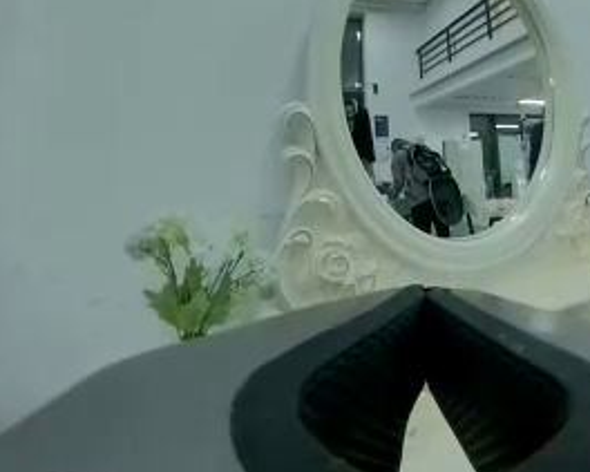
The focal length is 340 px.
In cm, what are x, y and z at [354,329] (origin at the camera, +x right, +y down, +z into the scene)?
(1.4, 2.5, 9.0)

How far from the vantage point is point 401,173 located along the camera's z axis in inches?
20.35

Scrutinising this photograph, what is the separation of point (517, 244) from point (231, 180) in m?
0.492

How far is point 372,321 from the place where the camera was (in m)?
0.095

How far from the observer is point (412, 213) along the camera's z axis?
0.521 metres

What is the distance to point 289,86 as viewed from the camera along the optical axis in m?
0.498

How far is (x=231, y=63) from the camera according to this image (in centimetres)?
49.6

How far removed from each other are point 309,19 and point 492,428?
564 millimetres

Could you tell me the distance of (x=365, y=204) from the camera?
490 mm

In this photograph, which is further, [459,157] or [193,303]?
[459,157]

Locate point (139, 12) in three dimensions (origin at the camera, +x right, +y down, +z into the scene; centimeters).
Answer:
(-27.9, -33.4, 48.3)

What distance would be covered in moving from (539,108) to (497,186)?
204 mm

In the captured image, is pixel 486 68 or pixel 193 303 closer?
pixel 193 303

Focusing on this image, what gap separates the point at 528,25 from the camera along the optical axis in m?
0.480

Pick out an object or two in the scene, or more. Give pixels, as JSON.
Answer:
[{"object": "mirror", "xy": [443, 121]}]

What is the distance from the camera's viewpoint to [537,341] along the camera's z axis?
0.065 meters

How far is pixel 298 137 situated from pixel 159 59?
25.9cm
